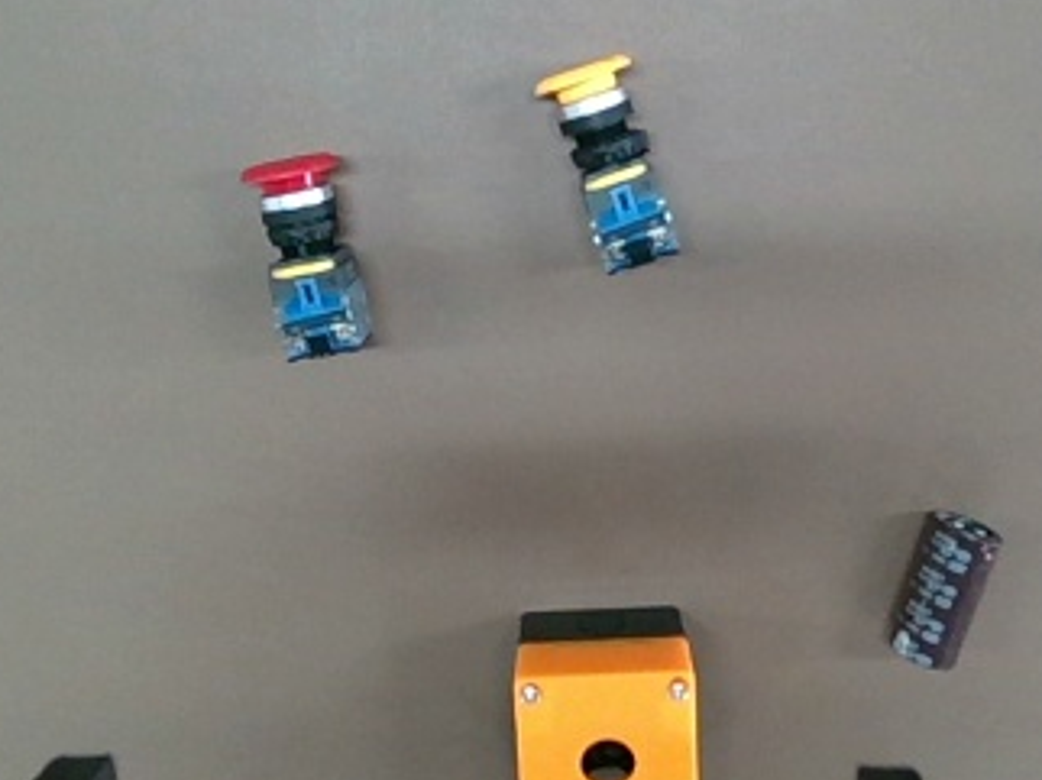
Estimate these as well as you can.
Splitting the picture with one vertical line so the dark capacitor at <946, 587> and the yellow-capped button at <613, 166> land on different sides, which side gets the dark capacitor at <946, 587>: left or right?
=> right
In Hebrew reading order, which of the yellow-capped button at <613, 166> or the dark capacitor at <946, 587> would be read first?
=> the dark capacitor
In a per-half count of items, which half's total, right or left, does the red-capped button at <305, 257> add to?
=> left
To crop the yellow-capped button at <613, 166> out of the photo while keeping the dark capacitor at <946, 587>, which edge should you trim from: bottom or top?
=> top
